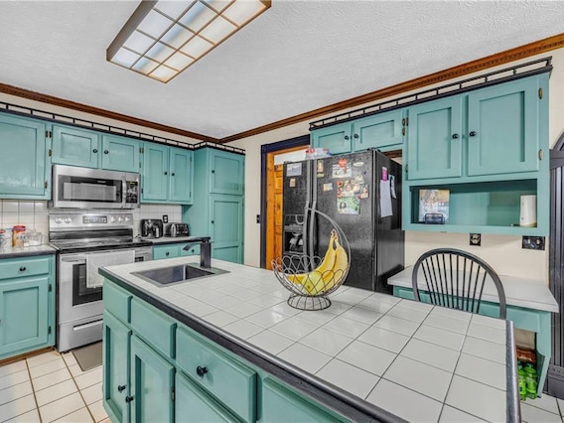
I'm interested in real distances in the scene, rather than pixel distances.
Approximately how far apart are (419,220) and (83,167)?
3315 mm

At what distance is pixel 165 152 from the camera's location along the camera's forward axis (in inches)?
143

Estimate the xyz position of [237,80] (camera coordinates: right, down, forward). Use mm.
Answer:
(-401, -1191, 2573)

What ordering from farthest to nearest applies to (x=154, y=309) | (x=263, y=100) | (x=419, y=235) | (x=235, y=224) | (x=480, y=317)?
(x=235, y=224) > (x=263, y=100) > (x=419, y=235) > (x=154, y=309) > (x=480, y=317)

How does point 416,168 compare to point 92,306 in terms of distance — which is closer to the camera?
point 416,168

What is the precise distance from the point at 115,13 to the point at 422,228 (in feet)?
8.51

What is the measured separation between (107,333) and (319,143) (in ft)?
7.45

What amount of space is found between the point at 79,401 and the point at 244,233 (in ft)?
8.65

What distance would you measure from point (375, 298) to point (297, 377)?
636 millimetres

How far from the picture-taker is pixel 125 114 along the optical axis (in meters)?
3.42

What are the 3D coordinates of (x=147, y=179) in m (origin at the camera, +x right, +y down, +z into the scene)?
(-1.64, -0.39, 3.45)

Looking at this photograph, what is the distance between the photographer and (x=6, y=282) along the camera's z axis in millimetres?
2289

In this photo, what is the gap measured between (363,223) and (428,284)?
0.57 meters

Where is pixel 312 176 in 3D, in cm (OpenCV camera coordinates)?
(25, -29, 229)

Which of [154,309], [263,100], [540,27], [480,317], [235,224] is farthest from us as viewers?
[235,224]

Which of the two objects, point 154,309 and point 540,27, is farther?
point 540,27

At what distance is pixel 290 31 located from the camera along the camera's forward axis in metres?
1.89

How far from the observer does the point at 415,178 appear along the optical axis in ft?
7.32

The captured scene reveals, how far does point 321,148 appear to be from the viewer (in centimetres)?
256

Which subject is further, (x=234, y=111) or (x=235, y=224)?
(x=235, y=224)

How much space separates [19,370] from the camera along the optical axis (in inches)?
88.1

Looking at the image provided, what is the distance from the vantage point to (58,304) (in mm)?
2503

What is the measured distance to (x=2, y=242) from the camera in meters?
2.63
